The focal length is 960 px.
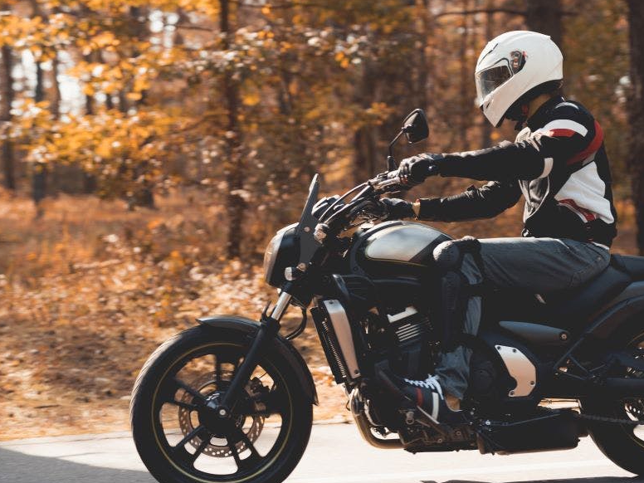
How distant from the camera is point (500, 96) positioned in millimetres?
4717

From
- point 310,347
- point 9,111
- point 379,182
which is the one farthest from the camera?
point 9,111

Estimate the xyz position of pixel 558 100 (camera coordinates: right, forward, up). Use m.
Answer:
(1.16, 4.70, 0.69)

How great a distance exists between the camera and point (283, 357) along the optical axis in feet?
14.5

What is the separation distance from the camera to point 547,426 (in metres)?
4.43

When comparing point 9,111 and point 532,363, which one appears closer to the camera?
point 532,363

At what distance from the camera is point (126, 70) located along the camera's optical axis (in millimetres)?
11190

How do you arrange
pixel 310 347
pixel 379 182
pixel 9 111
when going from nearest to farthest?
1. pixel 379 182
2. pixel 310 347
3. pixel 9 111

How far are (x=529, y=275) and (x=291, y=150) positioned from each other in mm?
7473

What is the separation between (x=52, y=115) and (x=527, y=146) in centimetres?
788

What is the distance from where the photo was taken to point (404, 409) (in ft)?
14.0

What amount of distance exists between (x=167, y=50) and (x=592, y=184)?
7.42 m

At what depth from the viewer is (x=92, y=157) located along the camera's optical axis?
11.2 metres

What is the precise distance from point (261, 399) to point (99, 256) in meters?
9.07

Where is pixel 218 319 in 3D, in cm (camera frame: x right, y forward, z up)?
(-47, 437, -35)

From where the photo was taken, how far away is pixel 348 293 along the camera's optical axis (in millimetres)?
4315

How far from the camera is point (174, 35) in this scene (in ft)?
38.6

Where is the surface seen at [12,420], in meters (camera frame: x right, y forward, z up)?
(-2.14, 6.71, -1.24)

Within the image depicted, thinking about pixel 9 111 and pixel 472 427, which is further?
pixel 9 111

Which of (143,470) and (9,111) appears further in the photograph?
(9,111)

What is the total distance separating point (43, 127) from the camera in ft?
36.3

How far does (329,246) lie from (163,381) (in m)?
0.96

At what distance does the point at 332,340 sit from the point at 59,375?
169 inches
